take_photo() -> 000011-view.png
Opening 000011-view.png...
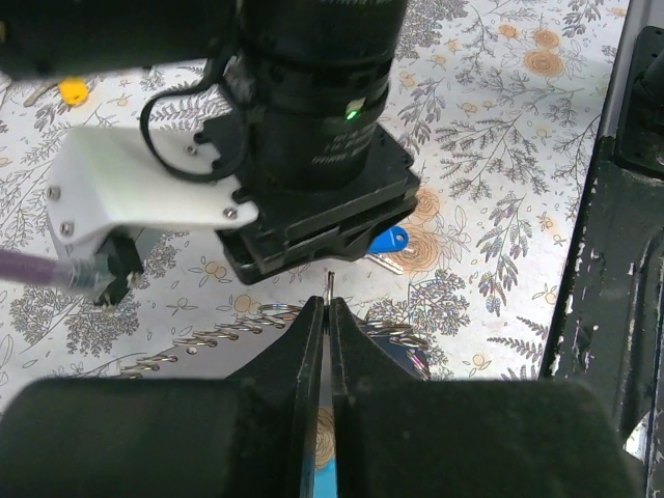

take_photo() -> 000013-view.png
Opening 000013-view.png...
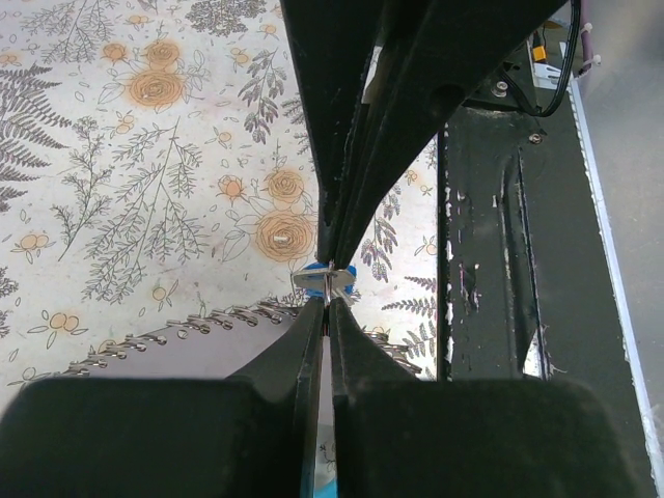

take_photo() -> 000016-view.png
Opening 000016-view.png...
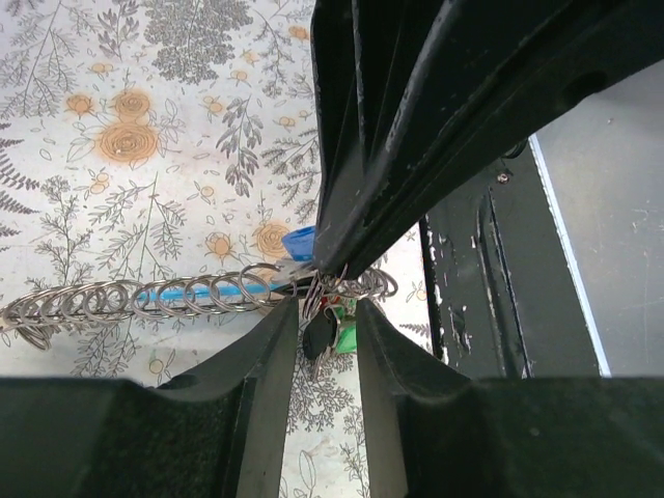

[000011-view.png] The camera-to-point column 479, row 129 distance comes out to 354 mm.
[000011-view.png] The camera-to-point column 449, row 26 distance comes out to 421 mm.
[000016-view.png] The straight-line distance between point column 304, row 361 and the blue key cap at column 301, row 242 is 136 mm.
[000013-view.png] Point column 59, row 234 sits 260 mm from the camera.
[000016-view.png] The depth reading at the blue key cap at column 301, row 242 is 142 mm.
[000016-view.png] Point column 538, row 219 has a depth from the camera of 343 mm.
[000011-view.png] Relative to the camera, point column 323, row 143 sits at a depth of 147 mm.
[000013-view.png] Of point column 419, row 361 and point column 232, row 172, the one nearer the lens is point column 419, row 361.
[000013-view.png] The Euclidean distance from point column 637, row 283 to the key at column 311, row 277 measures 266 mm.
